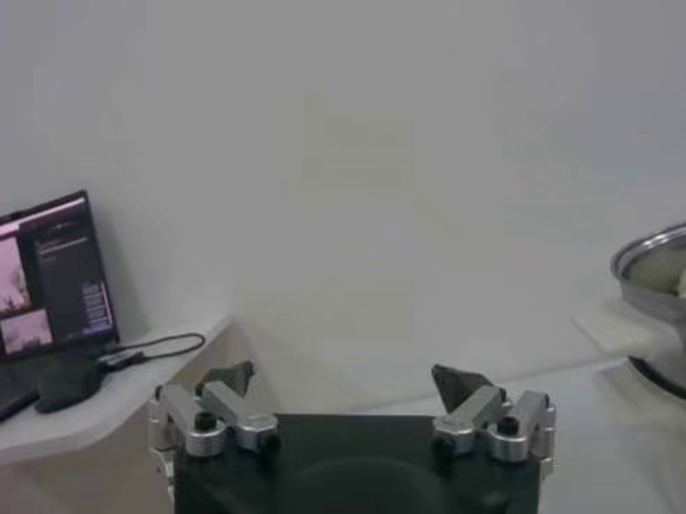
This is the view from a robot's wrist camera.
Input: I need to know if the surface at (186, 235) is closer than 94 centimetres to the camera.
Output: yes
Input: In terms of depth, which comes first from the camera: the surface at (621, 467) or the surface at (446, 84)?
Output: the surface at (621, 467)
Input: Looking at this photo, would you say the surface at (122, 179) is nearer to the camera than the surface at (635, 71)?
Output: no
Input: Tell me how far into the scene the surface at (2, 316) sits, measured from the camera. Answer in centimetres. Round it. Write numbers in words.
Output: seventy-five centimetres
Input: need distance the surface at (446, 84) to the surface at (122, 179)
Answer in centimetres. Round it. Write numbers in words.
Output: fifty-three centimetres
Input: What's the z-distance of the surface at (572, 291) from the camera? Answer in centimetres. Round it. Write numbers in words.
Output: sixty-six centimetres
